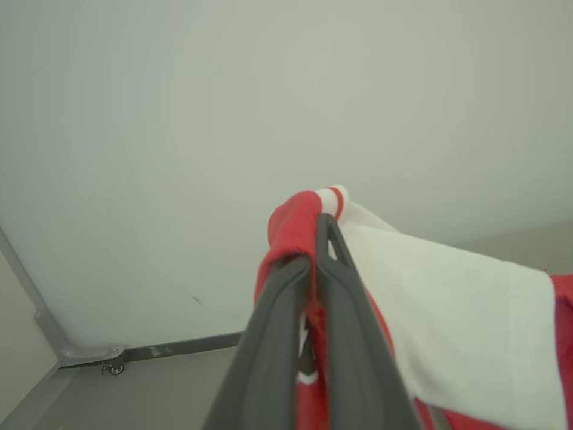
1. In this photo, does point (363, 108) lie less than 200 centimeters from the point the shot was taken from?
Yep.
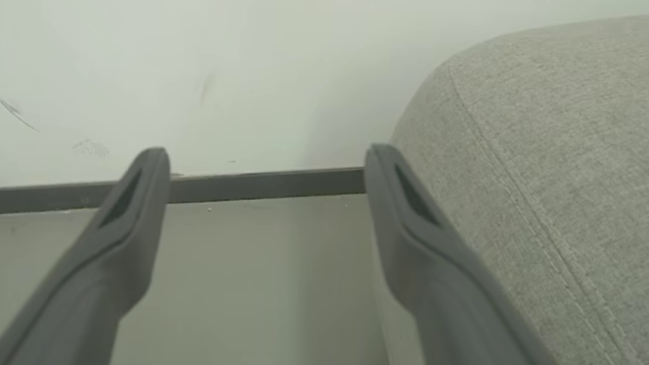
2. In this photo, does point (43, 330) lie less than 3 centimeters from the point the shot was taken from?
Nope.
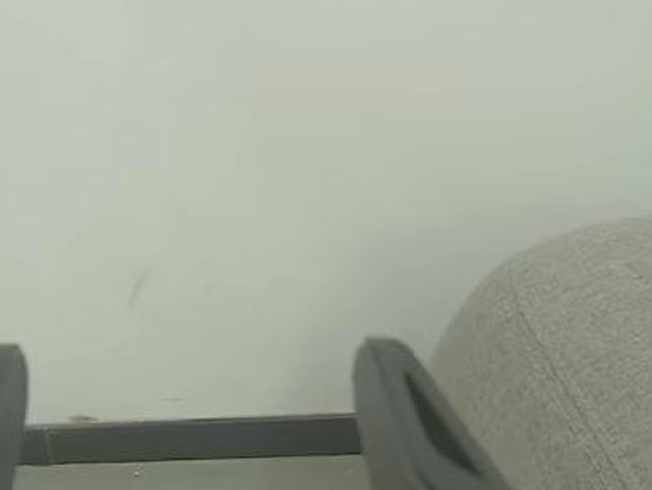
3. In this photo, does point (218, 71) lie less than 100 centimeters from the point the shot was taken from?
Yep.
